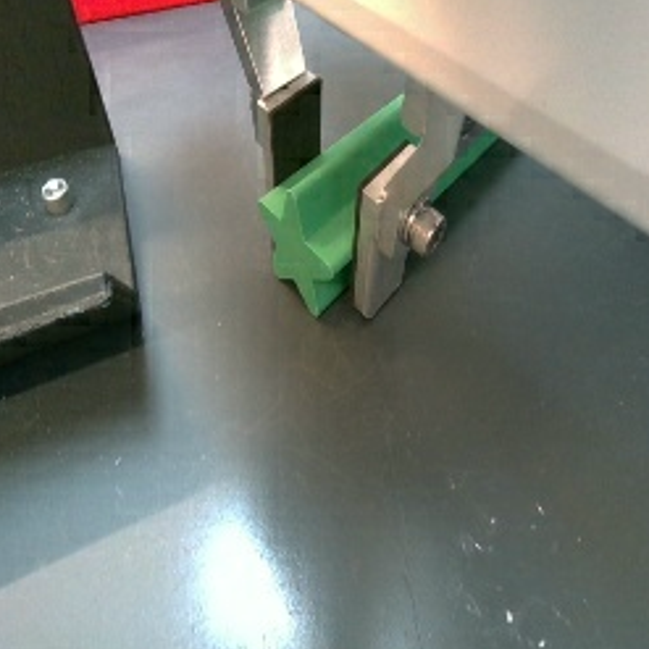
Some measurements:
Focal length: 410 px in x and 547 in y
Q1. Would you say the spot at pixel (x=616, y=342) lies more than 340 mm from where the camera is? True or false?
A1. false

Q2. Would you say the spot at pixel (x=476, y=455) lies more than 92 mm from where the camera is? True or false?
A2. true

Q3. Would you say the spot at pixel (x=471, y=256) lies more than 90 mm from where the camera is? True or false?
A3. true

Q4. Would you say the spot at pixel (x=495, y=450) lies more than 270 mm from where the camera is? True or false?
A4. false

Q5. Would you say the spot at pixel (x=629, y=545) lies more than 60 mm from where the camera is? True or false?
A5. true

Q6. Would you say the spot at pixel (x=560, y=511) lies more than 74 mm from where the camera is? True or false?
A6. true

